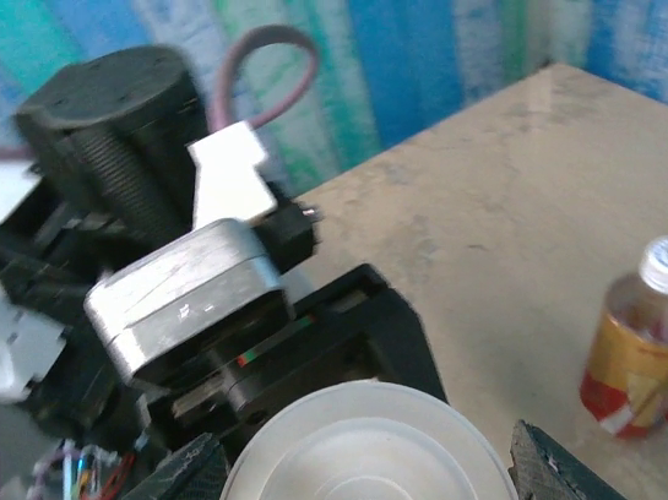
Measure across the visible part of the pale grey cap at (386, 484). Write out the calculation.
True size: about 5.0 cm
Edge pixels: (227, 484), (511, 484)
Apparent size = 511 - 227 = 284 px
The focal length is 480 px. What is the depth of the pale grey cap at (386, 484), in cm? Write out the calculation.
Distance = focal length * true size / apparent size = 480 * 5.0 / 284 = 8.5 cm
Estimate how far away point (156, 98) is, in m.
0.161
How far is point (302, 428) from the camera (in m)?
0.090
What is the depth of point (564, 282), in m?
0.498
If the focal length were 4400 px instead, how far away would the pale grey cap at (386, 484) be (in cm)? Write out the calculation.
Distance = focal length * true size / apparent size = 4400 * 5.0 / 284 = 77.5 cm
